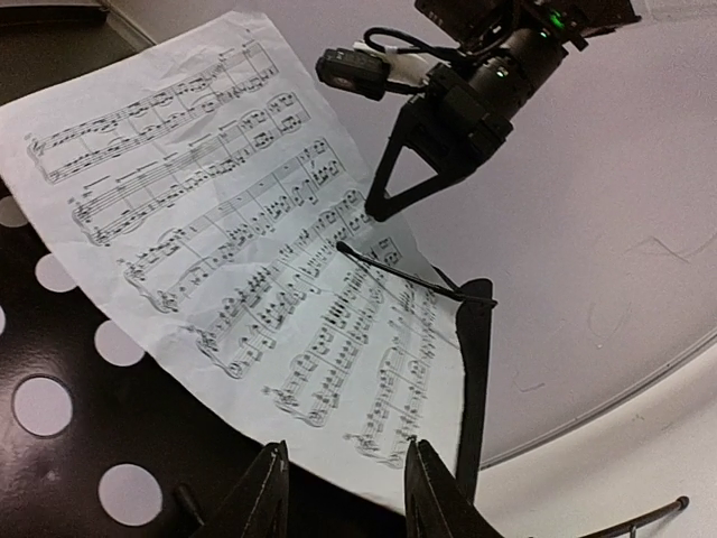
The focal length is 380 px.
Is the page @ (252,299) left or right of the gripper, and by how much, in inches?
Something like 1.8 inches to the left.

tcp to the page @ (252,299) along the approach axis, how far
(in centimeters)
8.9 centimeters forward.

